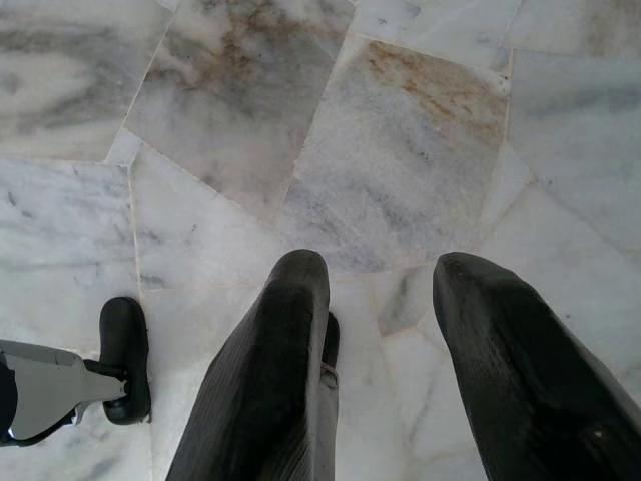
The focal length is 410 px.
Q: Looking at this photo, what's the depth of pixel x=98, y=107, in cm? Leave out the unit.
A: 72.6
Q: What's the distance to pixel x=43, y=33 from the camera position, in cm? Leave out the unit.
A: 75.0
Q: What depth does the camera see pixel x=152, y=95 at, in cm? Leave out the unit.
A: 72.6
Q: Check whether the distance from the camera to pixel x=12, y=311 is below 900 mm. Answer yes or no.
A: Yes.
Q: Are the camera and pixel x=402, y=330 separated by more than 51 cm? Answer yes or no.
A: Yes.
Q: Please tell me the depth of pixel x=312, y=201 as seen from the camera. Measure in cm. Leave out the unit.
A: 69.4
